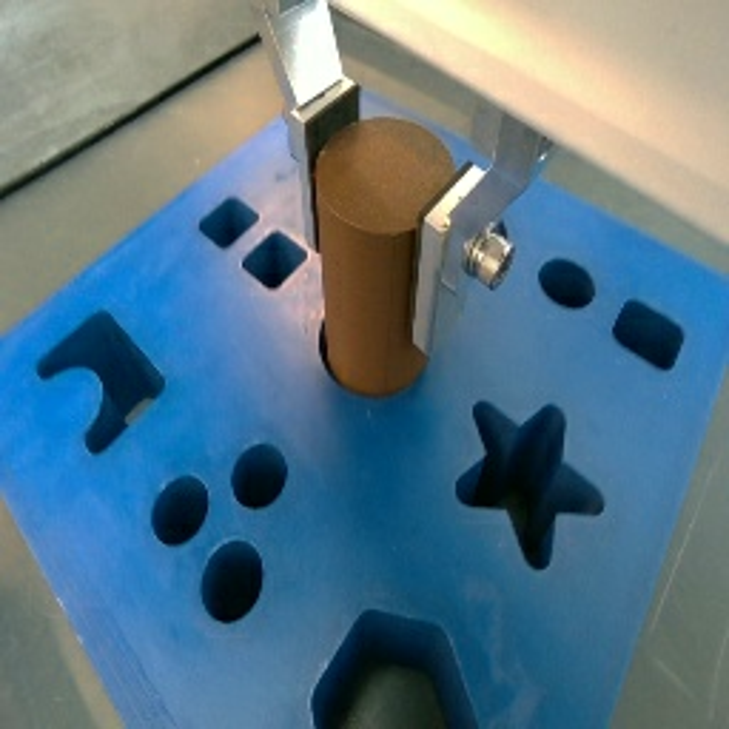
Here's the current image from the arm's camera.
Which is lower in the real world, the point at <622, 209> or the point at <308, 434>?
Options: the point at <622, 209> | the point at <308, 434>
the point at <622, 209>
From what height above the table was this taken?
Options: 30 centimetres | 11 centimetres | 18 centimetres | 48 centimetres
18 centimetres
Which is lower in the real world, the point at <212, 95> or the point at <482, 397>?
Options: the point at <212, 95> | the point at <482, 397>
the point at <212, 95>
